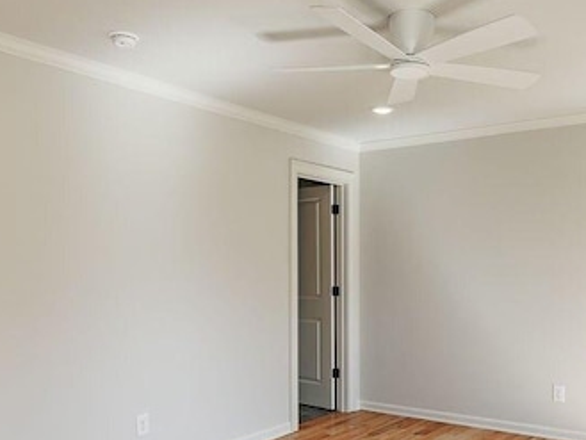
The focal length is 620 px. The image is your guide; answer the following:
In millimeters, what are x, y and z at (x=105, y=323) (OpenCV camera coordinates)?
(-1048, 598, 3660)

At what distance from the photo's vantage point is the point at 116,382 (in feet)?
12.1

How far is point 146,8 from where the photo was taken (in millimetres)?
2896

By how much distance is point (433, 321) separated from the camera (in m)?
5.04

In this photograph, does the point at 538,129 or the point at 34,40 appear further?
the point at 538,129

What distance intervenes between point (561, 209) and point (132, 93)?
302 centimetres

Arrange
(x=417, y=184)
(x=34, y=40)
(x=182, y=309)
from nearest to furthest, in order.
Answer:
(x=34, y=40), (x=182, y=309), (x=417, y=184)

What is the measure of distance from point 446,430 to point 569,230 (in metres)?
1.82

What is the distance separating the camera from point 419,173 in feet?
17.1

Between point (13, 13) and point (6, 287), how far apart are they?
129 centimetres

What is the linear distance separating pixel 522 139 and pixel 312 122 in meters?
1.61

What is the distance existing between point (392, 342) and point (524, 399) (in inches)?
49.3

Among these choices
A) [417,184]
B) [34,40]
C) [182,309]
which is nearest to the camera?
[34,40]

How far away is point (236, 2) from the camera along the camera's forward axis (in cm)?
278

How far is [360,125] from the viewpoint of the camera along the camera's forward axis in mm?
4886

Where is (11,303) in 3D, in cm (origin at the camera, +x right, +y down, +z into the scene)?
(-138, 43, 327)

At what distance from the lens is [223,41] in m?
3.24

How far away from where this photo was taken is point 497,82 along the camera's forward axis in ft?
9.38

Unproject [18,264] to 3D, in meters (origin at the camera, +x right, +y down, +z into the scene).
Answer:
(-1.36, 0.24, 3.32)

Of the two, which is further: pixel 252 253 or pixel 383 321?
pixel 383 321

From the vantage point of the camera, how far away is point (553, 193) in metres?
4.43

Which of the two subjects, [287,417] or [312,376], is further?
[312,376]

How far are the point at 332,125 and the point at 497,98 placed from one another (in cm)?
138
